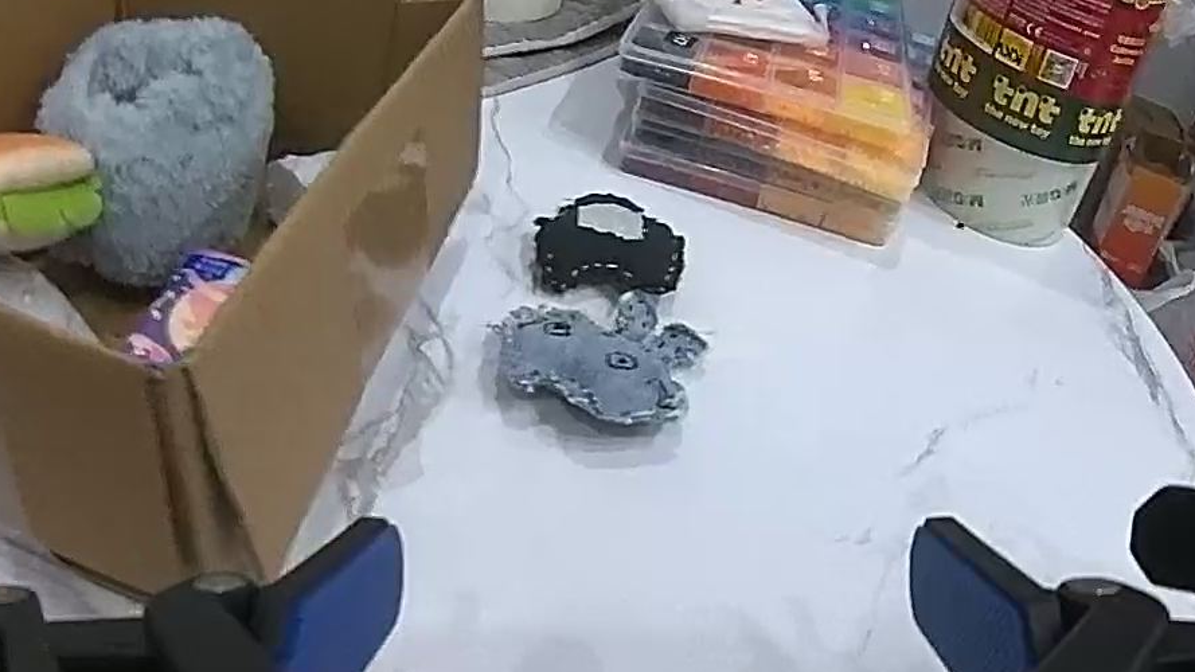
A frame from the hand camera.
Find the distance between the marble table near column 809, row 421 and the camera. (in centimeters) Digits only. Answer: 34.0
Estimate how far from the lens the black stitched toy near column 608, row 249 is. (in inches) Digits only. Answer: 14.4
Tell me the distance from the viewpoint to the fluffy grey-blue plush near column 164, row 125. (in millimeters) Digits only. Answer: 273
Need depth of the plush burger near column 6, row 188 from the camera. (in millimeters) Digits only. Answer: 222
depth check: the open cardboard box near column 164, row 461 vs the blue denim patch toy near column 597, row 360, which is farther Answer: blue denim patch toy
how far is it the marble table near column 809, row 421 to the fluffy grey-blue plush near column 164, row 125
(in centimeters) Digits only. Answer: 23.2
